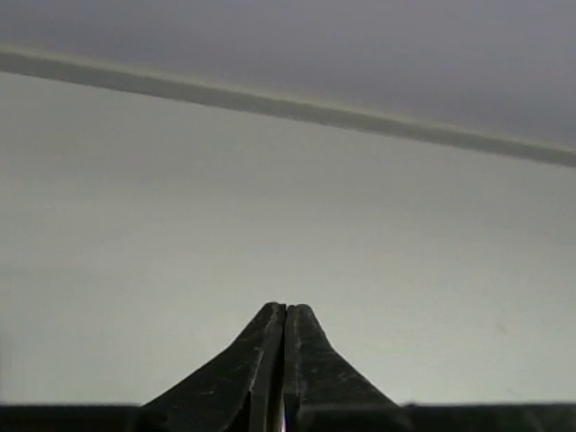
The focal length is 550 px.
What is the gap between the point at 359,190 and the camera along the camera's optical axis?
0.468 meters

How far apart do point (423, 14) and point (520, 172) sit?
18.0 cm

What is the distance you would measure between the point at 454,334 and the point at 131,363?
232mm

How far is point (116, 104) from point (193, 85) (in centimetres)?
7.5

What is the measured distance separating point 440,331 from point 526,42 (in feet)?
0.894

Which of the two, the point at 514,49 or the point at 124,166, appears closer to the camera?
the point at 124,166

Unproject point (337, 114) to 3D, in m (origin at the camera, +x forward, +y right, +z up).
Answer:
(0.521, 0.046, 0.094)

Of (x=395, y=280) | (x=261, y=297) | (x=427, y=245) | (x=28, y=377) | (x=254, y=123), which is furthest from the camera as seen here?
(x=254, y=123)

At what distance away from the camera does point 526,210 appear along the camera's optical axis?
50.2cm

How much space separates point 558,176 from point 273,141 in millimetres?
290

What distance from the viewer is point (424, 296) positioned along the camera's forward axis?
419 mm

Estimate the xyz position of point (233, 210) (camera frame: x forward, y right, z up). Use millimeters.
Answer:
(426, -42, 4)

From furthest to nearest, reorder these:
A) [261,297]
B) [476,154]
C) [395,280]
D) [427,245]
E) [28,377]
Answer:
[476,154]
[427,245]
[395,280]
[261,297]
[28,377]

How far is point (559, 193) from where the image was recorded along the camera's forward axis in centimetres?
52.8

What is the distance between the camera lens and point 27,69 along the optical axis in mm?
464

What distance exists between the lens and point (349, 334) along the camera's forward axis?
15.18 inches

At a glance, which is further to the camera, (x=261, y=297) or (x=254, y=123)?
(x=254, y=123)

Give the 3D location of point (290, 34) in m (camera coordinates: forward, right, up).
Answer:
(0.487, 0.003, 0.156)

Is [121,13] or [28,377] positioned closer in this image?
[28,377]

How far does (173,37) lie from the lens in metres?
0.489

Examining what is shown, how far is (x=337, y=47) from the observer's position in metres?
0.497

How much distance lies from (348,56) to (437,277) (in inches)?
8.47

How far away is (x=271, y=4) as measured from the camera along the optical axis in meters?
0.465
